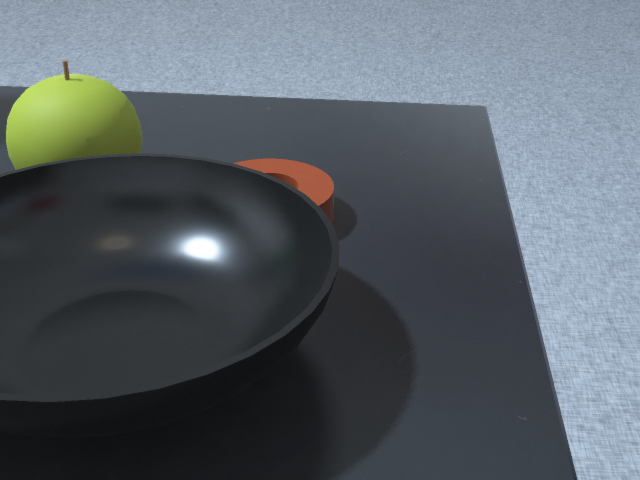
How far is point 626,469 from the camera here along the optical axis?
4.758ft

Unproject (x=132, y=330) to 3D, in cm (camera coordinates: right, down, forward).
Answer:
(-7.9, 3.8, 35.9)

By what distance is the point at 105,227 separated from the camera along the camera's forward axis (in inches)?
16.02

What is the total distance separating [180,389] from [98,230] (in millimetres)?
163

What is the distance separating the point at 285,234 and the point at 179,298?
0.055m

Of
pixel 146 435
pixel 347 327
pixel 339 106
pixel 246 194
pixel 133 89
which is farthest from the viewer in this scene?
pixel 133 89

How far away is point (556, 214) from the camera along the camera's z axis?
2262 millimetres

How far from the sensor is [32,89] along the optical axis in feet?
1.462

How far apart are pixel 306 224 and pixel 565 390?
137.9cm

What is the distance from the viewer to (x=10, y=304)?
1.212ft

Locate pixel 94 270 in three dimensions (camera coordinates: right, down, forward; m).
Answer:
(-0.105, 0.014, 0.395)

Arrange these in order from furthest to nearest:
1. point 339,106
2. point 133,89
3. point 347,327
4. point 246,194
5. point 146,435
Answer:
point 133,89, point 339,106, point 246,194, point 347,327, point 146,435

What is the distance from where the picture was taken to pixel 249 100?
2.009ft

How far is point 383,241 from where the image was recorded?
43.6cm

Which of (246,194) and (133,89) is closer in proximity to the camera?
(246,194)

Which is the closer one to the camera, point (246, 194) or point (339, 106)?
point (246, 194)

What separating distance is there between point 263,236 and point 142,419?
137 mm

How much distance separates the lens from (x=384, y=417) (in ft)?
1.049

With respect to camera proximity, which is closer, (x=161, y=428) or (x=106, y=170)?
(x=161, y=428)

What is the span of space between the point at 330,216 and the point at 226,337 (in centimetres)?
11.4

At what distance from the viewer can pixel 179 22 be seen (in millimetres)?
3838

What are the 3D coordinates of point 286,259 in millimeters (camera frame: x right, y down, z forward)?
(-15, 9, 374)
